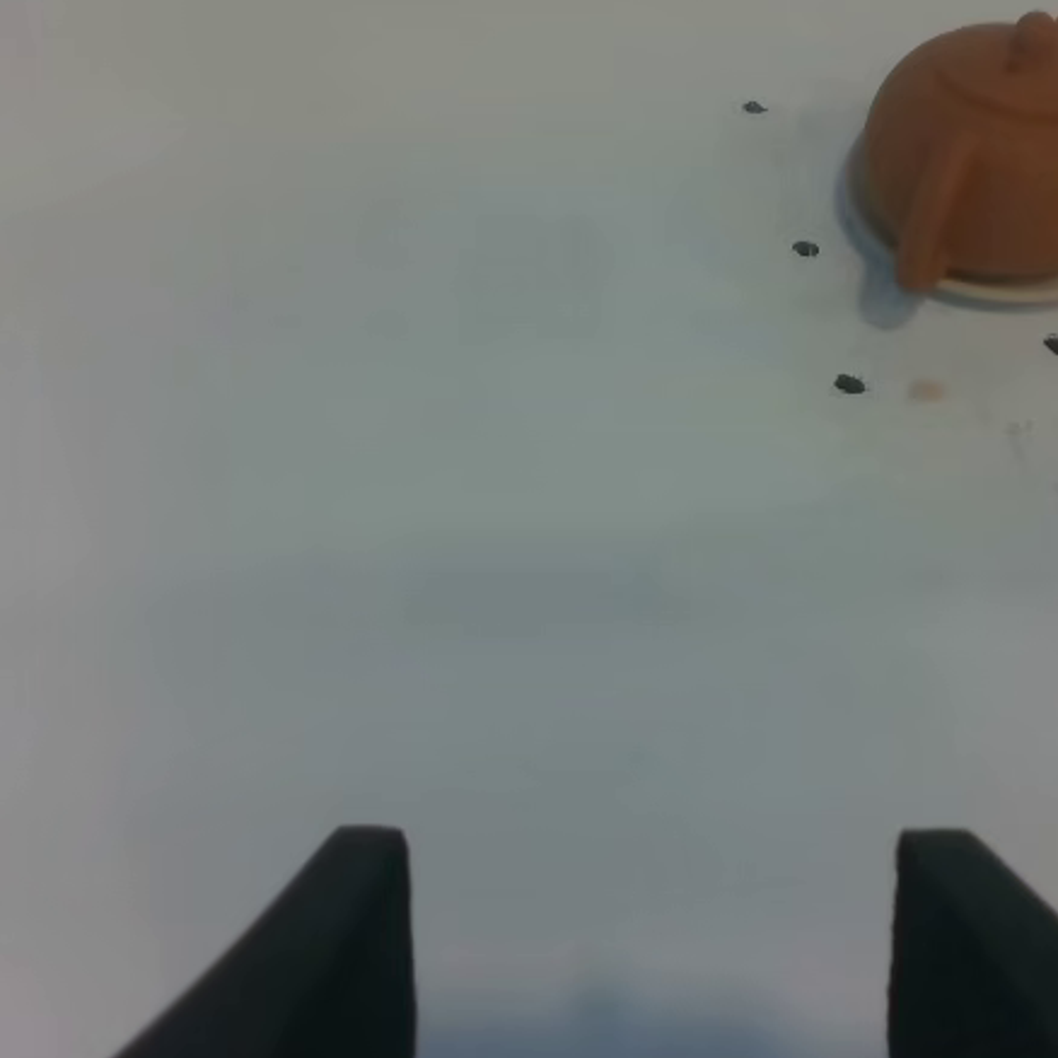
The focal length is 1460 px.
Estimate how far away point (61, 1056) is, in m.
0.344
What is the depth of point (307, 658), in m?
0.407
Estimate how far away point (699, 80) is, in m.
0.555
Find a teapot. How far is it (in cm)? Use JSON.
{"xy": [1001, 150], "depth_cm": 43.1}
